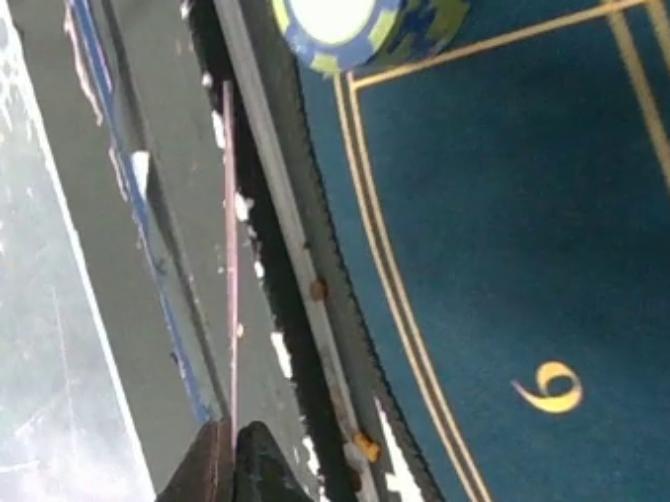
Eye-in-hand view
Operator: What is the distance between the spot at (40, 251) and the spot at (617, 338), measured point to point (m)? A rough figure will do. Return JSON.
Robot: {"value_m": 0.29}
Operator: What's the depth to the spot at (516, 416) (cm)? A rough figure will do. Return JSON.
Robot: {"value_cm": 20}
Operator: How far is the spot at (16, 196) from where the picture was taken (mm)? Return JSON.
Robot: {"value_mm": 402}
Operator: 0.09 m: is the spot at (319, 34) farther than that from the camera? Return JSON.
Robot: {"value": true}
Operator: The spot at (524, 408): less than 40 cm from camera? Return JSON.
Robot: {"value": true}
